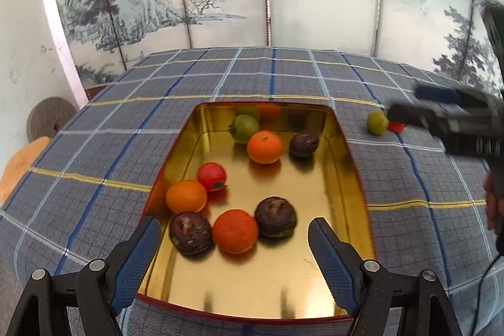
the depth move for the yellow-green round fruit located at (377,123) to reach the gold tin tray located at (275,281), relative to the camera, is closer
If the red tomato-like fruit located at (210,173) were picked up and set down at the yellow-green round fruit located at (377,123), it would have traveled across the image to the right.
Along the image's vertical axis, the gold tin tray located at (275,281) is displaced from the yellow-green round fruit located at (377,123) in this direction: down.
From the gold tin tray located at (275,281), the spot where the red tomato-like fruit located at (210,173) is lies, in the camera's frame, 5.7 cm to the left, 8.6 cm up and 5.8 cm forward.
